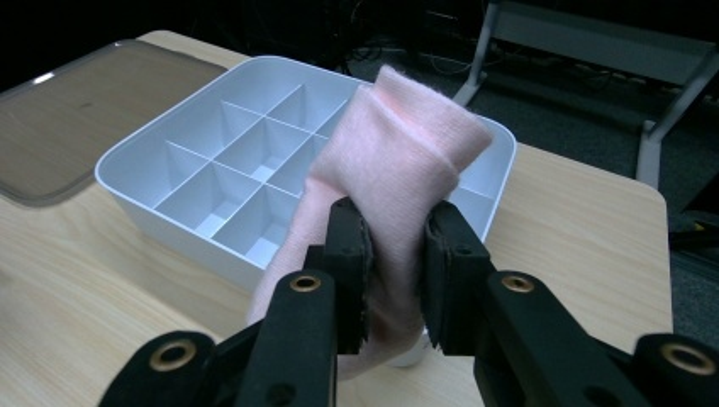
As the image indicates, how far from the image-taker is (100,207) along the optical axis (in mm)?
372

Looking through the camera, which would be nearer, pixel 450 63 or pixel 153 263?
pixel 153 263

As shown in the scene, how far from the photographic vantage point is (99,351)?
0.912ft

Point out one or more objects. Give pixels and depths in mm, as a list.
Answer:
- pink sock (399, 160): 85 mm
- white divided tray (168, 204): 312 mm

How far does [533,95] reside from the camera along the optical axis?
1.694 metres

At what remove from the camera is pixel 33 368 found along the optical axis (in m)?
0.269

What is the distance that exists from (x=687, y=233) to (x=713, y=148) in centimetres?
75.0

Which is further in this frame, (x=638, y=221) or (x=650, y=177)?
(x=650, y=177)

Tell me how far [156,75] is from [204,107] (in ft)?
0.727

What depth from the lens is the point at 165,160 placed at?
1.199 ft

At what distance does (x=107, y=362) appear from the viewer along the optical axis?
0.897 ft

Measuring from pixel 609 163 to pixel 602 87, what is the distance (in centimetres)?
59.2

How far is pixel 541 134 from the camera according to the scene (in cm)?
150.5

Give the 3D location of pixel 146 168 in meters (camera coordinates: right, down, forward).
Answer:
(-0.201, -0.033, 0.347)

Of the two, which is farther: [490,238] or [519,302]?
[490,238]

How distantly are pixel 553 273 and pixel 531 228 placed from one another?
2.11 inches

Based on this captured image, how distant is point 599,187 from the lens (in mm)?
418

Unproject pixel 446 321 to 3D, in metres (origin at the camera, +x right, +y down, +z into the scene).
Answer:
(0.018, 0.025, 0.076)
